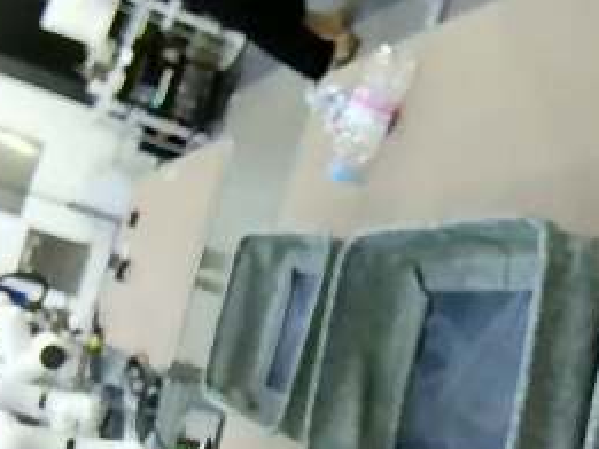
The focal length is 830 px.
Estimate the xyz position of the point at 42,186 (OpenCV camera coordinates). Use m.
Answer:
(-1.953, -0.286, 6.174)

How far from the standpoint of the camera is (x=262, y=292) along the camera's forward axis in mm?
1112

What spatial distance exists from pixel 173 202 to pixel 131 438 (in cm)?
67.2

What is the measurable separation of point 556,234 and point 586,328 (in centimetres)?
6.6

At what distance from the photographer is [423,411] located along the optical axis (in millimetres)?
727

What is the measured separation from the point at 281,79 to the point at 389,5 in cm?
103.7

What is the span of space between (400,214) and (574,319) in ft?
1.26

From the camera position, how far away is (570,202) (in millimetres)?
640

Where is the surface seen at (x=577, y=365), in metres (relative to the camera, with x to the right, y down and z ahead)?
(0.179, 0.092, 0.520)

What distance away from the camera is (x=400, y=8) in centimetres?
330.1

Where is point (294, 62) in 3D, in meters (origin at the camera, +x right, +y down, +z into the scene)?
(-0.028, -0.710, 3.654)

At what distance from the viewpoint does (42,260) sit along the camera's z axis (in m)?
6.21

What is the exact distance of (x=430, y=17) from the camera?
9.911 ft

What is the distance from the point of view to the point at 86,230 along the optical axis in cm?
632.3

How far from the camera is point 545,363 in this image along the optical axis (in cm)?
51.2

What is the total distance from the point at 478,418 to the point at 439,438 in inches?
2.07

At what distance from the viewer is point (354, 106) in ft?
3.17
